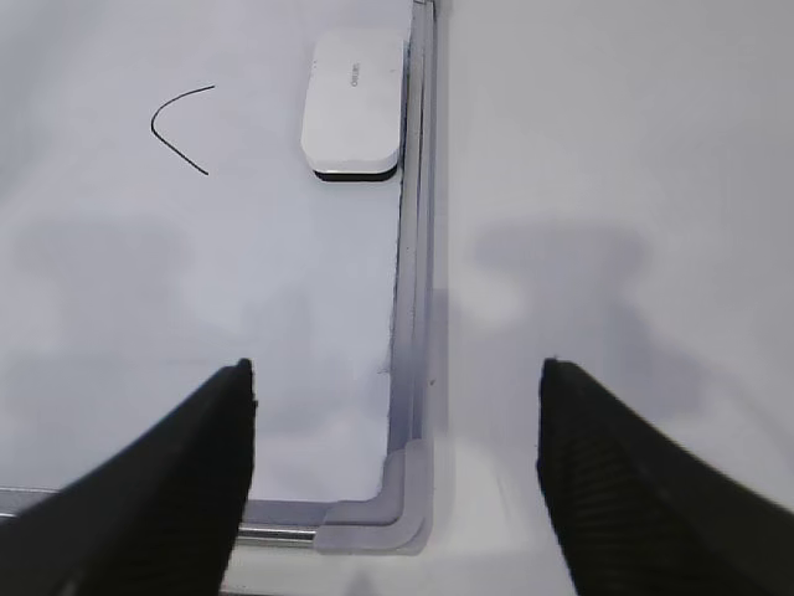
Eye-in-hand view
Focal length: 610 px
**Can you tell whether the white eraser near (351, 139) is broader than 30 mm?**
yes

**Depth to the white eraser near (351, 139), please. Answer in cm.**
I'd say 38.2 cm.

